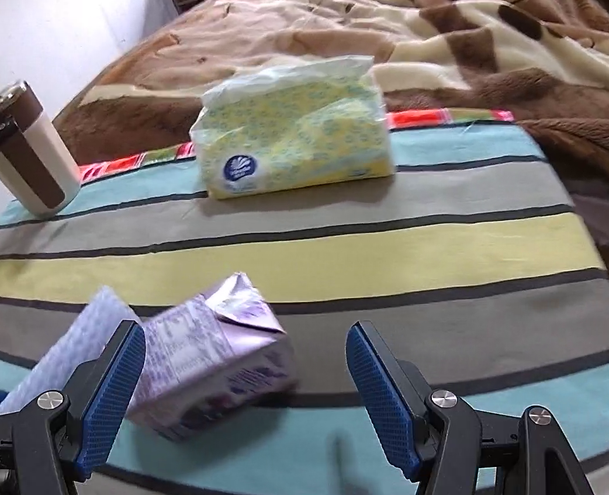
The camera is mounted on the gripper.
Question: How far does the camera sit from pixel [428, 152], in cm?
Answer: ~25.3 cm

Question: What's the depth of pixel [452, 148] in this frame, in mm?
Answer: ~252 mm

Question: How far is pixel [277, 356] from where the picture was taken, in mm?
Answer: ~138 mm

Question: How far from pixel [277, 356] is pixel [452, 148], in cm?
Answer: ~20.6 cm

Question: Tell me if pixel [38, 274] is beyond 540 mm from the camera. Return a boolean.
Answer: false

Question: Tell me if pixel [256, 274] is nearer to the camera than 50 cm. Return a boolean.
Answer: true

